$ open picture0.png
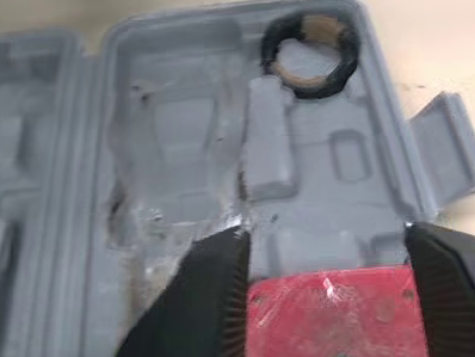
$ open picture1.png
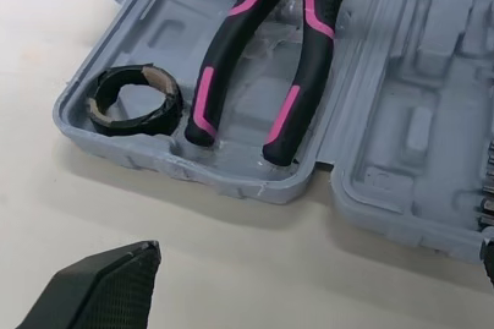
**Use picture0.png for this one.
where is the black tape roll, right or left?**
right

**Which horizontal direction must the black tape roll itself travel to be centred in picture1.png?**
right

